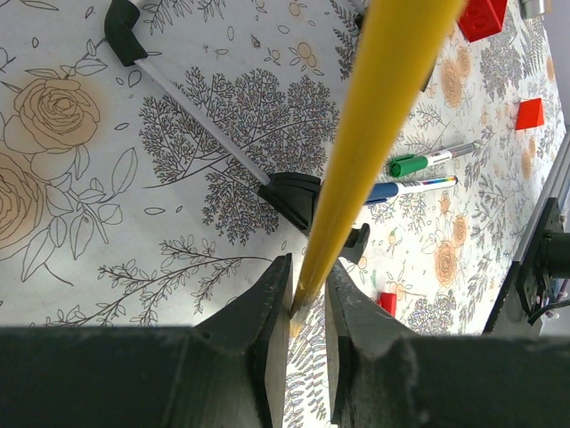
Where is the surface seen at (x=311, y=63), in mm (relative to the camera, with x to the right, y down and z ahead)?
(17, -93, 237)

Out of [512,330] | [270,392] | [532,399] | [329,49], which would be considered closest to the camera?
[532,399]

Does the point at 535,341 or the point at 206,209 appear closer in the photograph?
the point at 535,341

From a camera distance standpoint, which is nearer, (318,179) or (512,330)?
(318,179)

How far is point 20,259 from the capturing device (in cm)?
14.0

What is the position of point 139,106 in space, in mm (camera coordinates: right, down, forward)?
(-62, -46, 168)

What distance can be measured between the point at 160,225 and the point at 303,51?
0.137 m

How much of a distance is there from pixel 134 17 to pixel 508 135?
0.444 metres

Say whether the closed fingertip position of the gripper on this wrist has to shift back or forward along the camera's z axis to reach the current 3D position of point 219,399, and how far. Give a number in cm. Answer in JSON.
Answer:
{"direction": "back", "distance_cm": 10.1}

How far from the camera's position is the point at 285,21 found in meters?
0.225

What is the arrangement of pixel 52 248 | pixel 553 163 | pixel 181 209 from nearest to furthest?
pixel 52 248
pixel 181 209
pixel 553 163

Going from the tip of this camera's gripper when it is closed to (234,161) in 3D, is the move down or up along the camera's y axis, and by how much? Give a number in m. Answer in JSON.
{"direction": "up", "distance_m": 0.047}

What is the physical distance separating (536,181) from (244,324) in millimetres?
577

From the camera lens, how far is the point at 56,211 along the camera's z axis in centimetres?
14.8

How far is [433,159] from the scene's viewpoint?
0.311 m

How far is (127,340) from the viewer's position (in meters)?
0.034

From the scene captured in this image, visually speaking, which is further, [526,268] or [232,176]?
[526,268]

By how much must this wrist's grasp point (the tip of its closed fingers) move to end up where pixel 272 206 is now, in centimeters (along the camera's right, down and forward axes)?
(-1.5, -2.4, 6.3)

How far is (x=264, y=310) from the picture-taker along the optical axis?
0.091 metres

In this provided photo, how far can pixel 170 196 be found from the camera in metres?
0.176

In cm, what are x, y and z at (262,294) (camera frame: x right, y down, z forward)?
(-0.6, 2.1, 10.2)

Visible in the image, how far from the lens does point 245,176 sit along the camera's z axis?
0.202 meters

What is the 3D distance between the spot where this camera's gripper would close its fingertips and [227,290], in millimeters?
60

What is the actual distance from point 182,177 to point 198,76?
50 millimetres

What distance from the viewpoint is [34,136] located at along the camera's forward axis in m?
0.144

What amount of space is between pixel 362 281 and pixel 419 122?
5.90 inches

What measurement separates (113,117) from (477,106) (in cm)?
36.9
